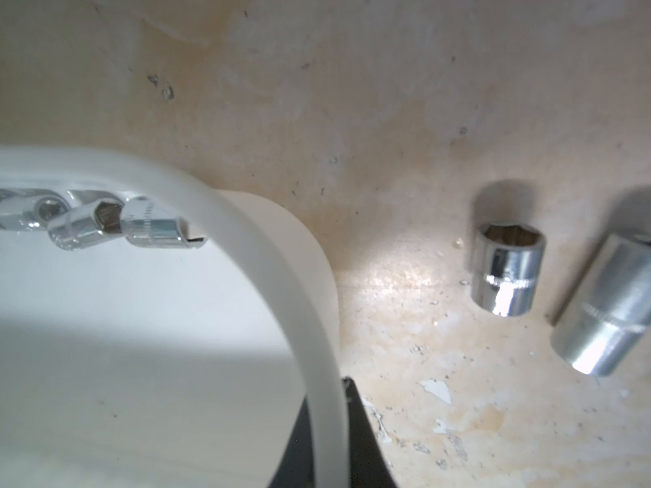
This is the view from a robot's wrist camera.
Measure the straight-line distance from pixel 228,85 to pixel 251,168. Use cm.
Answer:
approx 2.8 centimeters
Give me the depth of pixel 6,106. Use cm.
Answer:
It's roughly 11.5 centimeters from the lens.
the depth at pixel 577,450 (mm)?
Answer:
Approximately 145 millimeters.
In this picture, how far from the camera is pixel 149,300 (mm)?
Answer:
It's roughly 128 millimeters from the lens.
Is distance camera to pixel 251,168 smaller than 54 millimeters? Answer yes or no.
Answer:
no
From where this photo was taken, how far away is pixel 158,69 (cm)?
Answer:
It's 9.8 centimeters away.
